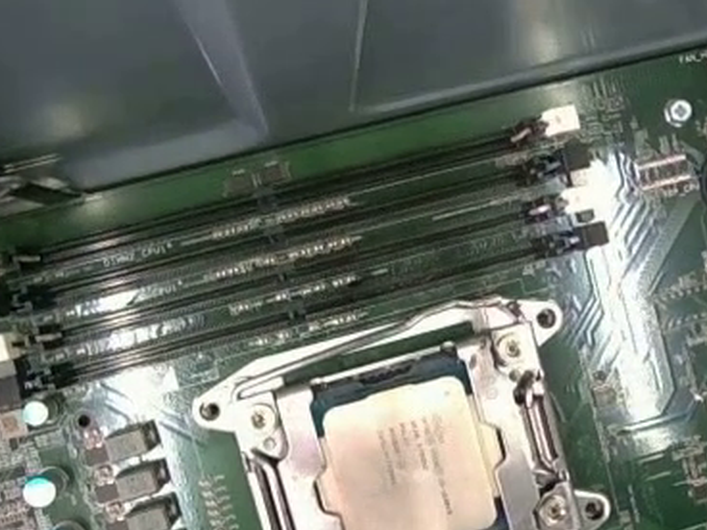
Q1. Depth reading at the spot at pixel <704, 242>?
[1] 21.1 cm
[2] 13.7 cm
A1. [1] 21.1 cm

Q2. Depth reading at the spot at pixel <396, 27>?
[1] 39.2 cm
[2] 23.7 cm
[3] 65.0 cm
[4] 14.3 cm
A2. [4] 14.3 cm

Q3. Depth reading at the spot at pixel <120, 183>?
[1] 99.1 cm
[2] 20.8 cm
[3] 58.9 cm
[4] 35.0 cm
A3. [2] 20.8 cm

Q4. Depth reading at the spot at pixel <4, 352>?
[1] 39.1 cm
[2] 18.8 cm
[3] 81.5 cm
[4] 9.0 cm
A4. [2] 18.8 cm

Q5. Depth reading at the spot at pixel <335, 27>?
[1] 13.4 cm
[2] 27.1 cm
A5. [1] 13.4 cm

